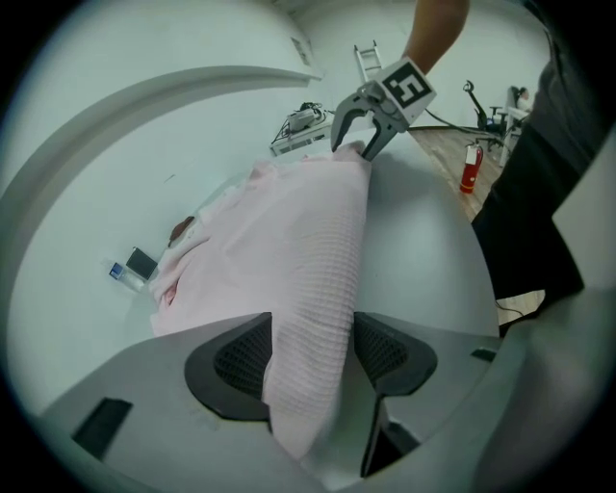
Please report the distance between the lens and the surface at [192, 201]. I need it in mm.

646 mm

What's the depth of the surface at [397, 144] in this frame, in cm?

29.5 cm

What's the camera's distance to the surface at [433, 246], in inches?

5.0 in

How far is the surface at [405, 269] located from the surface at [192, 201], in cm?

94.9 cm

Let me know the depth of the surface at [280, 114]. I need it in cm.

120.7 cm

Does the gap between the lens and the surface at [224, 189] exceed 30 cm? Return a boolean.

True

